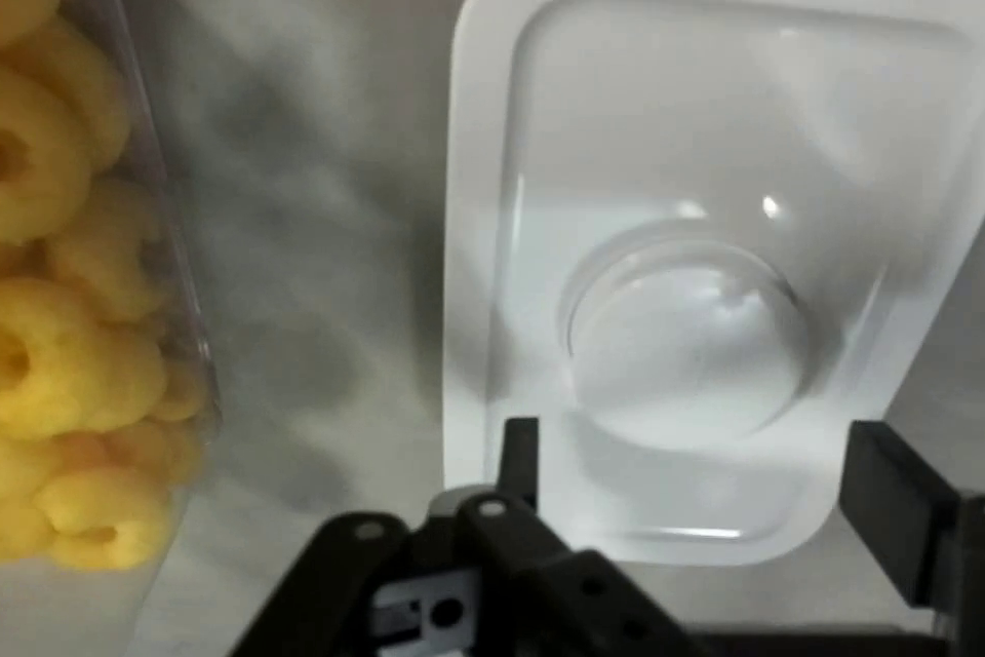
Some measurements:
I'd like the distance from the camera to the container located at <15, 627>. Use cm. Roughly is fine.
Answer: approximately 32 cm
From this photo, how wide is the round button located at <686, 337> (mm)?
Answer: approximately 64 mm
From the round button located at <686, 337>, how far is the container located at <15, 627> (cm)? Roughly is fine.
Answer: approximately 31 cm
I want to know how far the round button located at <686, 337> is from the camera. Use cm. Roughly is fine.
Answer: approximately 20 cm
